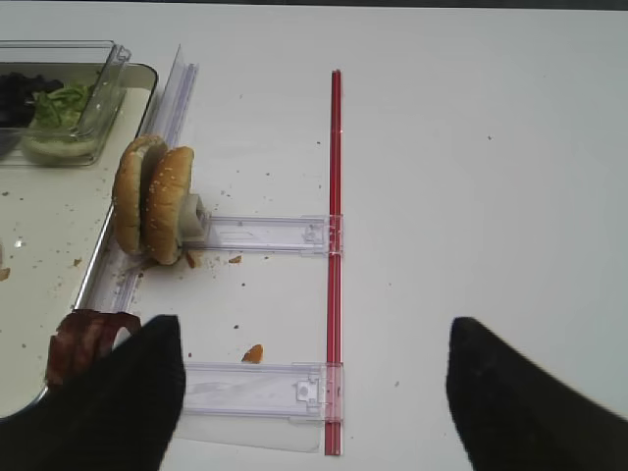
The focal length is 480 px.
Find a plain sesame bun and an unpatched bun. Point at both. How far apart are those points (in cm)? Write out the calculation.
Plain sesame bun: pixel (169, 190), depth ≈ 33.9 cm
Unpatched bun: pixel (142, 154), depth ≈ 34.2 cm
Gap in the image plane ≈ 3.2 cm
Depth gap = 34.2 − 33.9 = 0.3 cm
Distance = √(gap in the image plane² + depth gap²) = √(3.2² + 0.3²) = 3.2 cm
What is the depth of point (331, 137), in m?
0.48
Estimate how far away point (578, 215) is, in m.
0.43
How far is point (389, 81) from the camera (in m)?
0.54
